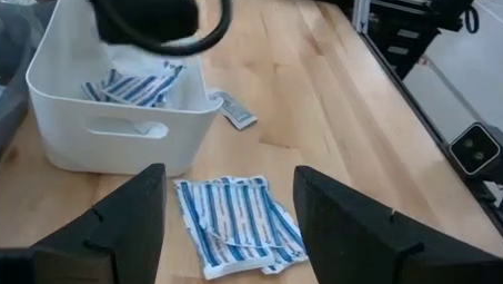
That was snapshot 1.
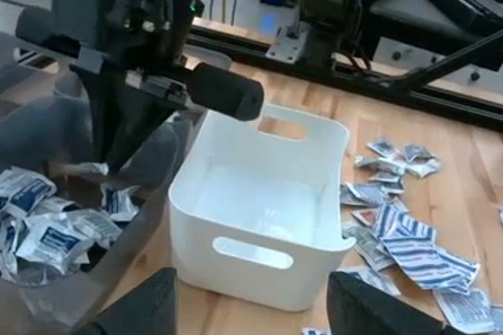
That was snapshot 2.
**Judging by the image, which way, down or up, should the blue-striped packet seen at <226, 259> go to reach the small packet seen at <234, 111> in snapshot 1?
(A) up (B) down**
A

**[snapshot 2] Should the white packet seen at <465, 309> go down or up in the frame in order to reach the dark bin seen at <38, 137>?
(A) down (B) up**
B

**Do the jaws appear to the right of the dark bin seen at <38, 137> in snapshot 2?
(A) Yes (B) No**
A

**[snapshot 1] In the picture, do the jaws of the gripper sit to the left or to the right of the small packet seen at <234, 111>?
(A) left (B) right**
A

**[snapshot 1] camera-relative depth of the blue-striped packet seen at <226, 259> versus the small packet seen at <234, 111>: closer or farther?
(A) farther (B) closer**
B

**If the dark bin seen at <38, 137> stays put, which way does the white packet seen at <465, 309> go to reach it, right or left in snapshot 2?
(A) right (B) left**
B

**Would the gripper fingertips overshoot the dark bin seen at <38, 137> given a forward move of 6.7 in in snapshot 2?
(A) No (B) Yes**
A

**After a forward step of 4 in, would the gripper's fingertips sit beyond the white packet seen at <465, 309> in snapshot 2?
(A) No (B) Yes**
A

